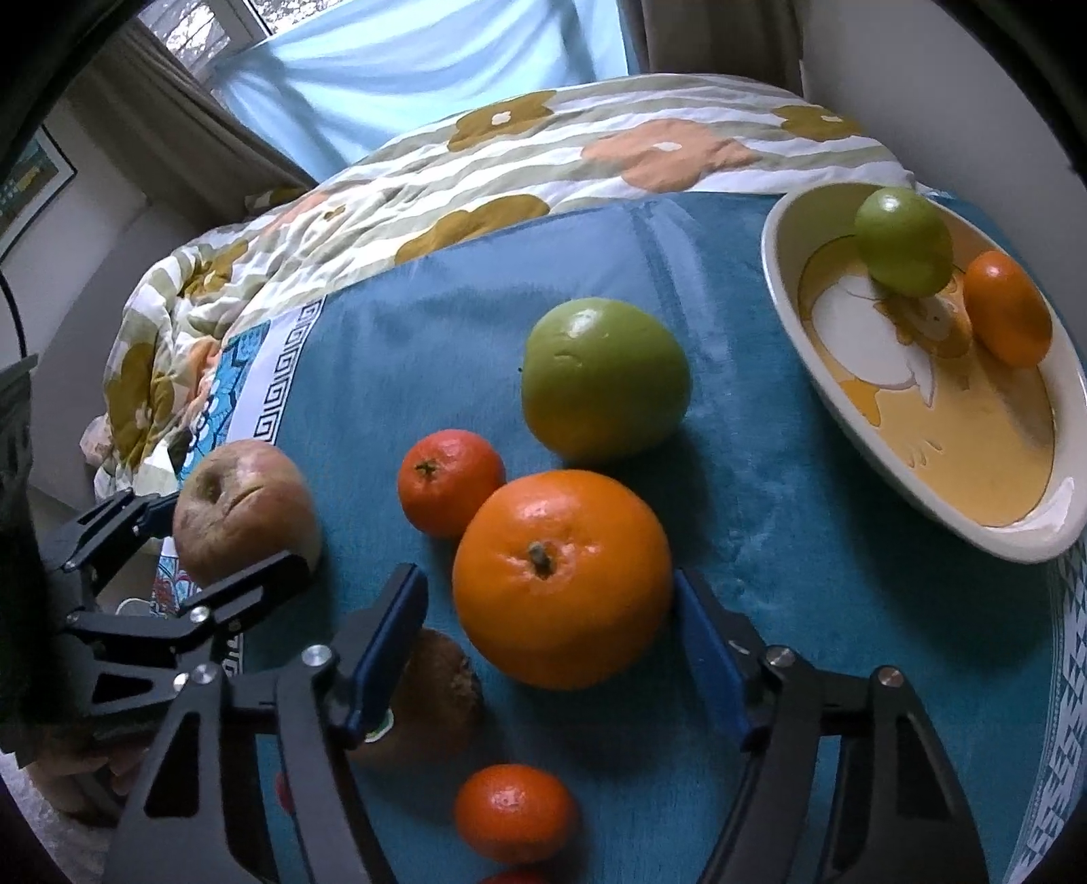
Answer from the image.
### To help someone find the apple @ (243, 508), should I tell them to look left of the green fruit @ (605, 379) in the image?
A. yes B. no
A

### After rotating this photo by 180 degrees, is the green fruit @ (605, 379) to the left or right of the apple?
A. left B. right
A

